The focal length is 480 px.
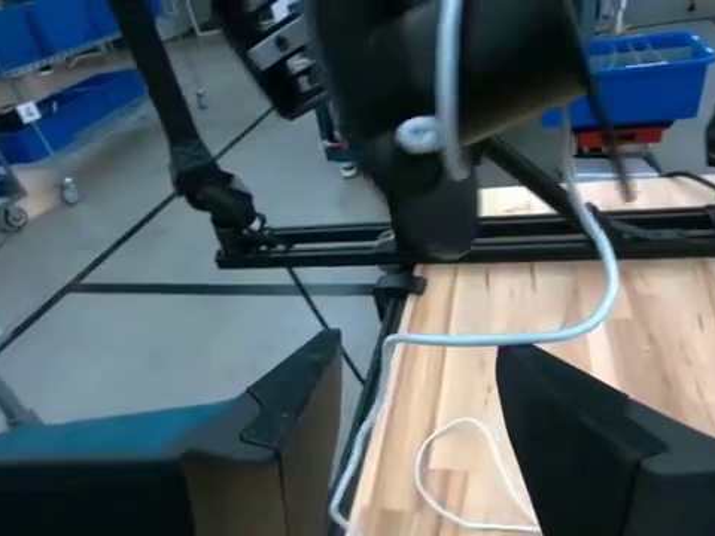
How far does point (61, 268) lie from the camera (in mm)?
2452

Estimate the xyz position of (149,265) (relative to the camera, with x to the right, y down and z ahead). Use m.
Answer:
(-0.970, -0.010, 2.297)

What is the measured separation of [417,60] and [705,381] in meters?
0.392

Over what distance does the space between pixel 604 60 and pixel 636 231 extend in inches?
60.44

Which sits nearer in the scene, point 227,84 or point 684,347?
point 684,347

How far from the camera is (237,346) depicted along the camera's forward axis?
170.7 cm

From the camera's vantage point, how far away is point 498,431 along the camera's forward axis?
38.4cm

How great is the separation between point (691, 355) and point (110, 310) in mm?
2127

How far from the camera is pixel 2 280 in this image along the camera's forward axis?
8.133 feet

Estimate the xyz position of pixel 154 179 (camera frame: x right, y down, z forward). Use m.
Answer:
(-1.321, -0.577, 3.194)

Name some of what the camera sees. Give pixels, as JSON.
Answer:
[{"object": "cord", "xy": [556, 337]}]

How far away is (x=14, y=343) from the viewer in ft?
6.621

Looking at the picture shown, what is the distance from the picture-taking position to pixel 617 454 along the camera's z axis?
0.061 m

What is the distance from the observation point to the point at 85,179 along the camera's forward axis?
347.2 cm

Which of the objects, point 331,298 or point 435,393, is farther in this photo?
point 331,298

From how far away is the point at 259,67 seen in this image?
7.90 inches

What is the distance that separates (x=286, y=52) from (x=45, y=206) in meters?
3.573

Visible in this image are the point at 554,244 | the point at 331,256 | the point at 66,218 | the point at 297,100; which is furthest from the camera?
the point at 66,218
